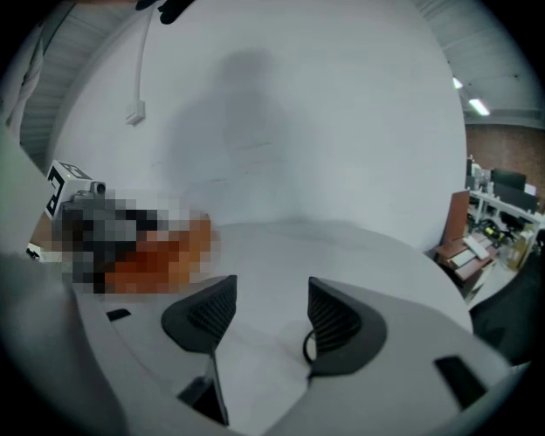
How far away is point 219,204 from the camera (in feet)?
1.542

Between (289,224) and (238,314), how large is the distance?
306 mm

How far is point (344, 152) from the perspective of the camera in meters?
0.395

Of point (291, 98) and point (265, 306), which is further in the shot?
point (291, 98)

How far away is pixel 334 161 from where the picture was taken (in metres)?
0.407

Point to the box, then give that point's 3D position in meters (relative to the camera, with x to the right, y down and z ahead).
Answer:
(196, 234), at (-0.195, 0.043, 0.314)

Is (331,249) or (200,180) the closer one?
(331,249)

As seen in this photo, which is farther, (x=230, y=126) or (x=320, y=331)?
(x=230, y=126)

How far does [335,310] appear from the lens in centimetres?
6.2

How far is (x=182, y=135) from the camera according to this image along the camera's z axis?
0.375 meters

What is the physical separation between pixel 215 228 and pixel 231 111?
16.41 inches

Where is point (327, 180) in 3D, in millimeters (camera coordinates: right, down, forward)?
(190, -130, 432)

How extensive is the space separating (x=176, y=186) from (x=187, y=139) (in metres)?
0.183

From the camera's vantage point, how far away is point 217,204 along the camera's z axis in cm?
47.0

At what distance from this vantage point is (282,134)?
382mm

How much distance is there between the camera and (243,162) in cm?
41.5

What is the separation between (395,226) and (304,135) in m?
0.575

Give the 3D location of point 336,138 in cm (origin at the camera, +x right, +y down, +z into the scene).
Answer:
(21.5, -26.6, 37.9)
